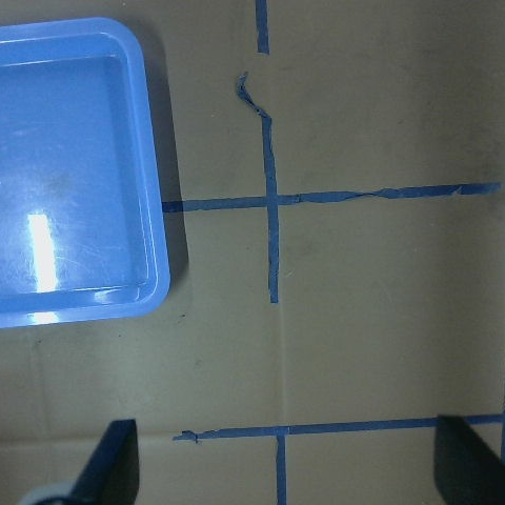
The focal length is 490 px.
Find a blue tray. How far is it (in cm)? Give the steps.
Location: (36, 218)
Edges: (14, 26), (40, 323)
Apparent size = √((40 − 14)² + (323 − 26)²) = 298 px
Real size ≈ 26.3 cm
Depth = focal length × real size / apparent size = 490 × 26.3 / 298 = 43.2 cm
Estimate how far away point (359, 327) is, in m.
0.49
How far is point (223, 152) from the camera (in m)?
0.46
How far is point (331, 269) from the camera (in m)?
0.48
